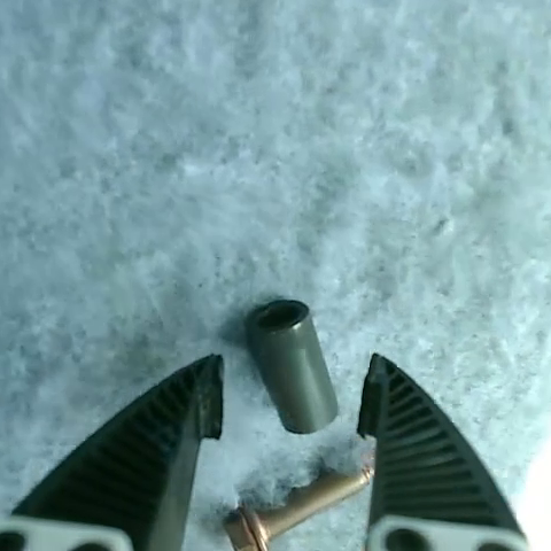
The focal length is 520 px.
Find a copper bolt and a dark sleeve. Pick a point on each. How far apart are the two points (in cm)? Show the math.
Copper bolt: at (299, 507), depth ≈ 16.1 cm
Dark sleeve: at (292, 365), depth ≈ 13.8 cm
Gap in the image plane ≈ 4.8 cm
Depth gap = 16.1 - 13.8 = 2.3 cm
Total distance = √(gap in the image plane² + depth gap²) = √(4.8² + 2.3²) = 5.3 cm
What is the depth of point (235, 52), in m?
0.123
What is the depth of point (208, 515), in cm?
16.3
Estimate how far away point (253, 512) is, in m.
0.160
